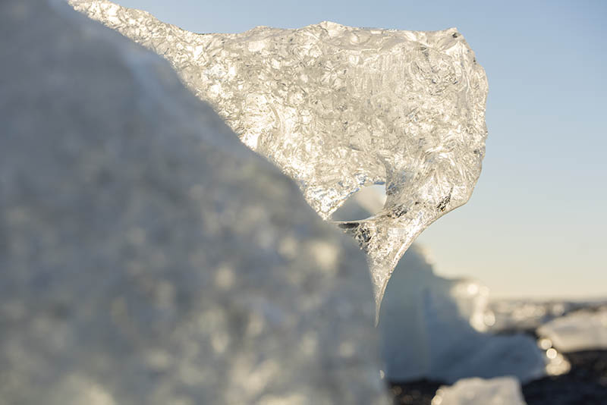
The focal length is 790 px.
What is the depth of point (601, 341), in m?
4.021
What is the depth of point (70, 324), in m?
1.458
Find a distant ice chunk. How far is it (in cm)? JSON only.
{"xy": [447, 329], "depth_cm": 369.3}
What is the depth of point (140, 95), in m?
1.483
